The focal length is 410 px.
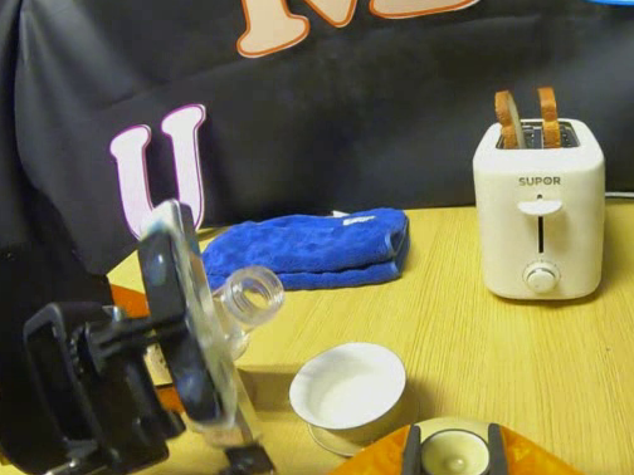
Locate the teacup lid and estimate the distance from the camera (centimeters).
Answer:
(454, 456), 11.6 centimeters

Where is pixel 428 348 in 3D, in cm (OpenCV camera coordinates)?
(10.0, 11.8, 35.6)

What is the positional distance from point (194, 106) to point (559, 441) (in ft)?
2.607

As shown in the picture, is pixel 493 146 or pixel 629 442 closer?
pixel 629 442

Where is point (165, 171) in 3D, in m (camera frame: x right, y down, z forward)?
(-0.337, -0.159, 0.828)

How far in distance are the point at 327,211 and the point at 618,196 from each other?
0.500 m

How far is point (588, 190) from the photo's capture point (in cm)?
28.0

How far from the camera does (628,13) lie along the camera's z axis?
0.336m

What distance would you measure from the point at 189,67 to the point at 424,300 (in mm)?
634

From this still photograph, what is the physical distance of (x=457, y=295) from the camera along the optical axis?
417 mm

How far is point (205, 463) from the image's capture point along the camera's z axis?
1.000ft

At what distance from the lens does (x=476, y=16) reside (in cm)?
45.9

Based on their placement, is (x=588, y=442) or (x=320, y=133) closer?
(x=588, y=442)

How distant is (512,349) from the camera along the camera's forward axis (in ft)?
1.028

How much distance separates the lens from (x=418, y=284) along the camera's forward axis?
0.462 m

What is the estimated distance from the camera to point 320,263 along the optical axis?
51.9 centimetres

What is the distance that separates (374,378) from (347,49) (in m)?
0.532

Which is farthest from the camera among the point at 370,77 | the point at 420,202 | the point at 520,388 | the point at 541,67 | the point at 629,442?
the point at 420,202

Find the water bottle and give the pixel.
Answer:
(243, 298)
